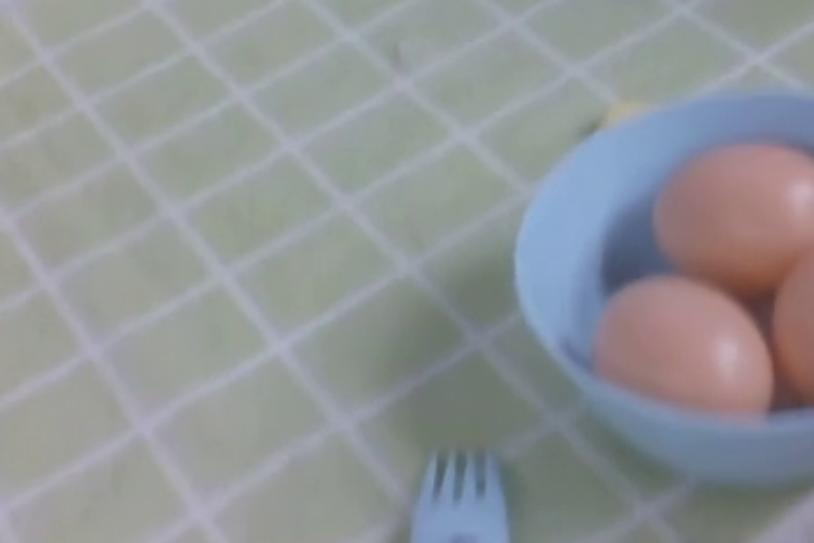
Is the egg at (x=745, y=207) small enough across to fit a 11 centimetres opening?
yes
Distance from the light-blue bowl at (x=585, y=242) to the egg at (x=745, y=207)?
4.8 centimetres
